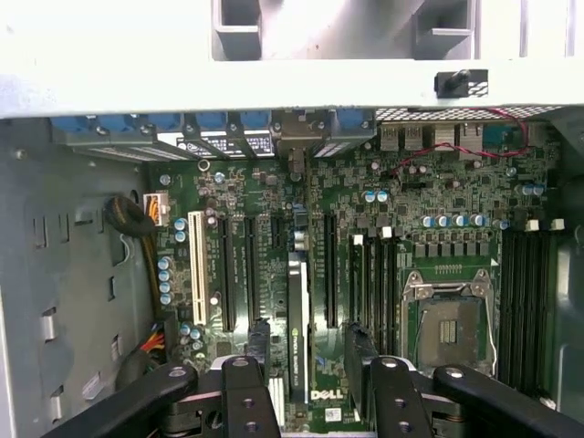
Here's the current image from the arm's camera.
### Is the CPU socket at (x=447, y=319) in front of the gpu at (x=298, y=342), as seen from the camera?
No

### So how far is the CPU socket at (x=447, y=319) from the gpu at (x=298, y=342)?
I'd say 14.2 cm.

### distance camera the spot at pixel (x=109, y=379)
The spot at pixel (x=109, y=379) sits about 21.5 cm away.

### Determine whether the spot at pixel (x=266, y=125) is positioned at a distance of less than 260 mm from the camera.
Yes

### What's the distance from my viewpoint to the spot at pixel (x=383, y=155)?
I'd estimate 27.6 cm.

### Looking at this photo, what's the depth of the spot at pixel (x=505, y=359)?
About 29.4 cm from the camera.

